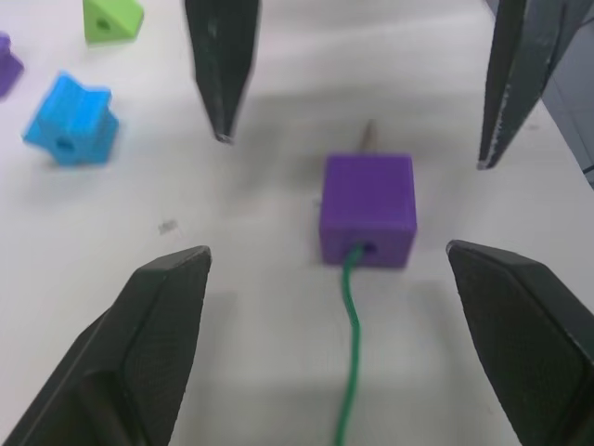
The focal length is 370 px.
Depth estimate for the purple block near 11,67, please.
[1] 32.0 centimeters
[2] 22.5 centimeters
Answer:
2
What's the camera depth reading for the purple cube near 368,199?
[1] 11.0 centimeters
[2] 24.1 centimeters
Answer:
1
Is the light green block near 112,20 nearer the camera than the blue block near 75,125, or is it the reverse?
[1] the light green block
[2] the blue block
Answer:
2
Width of the purple cube near 368,199 please.
Answer:
2.7 centimeters
Distance of the purple cube near 368,199 relative to the light green block near 112,20?
[1] 11.5 centimeters
[2] 6.1 centimeters
[3] 21.9 centimeters
[4] 3.2 centimeters
Answer:
3
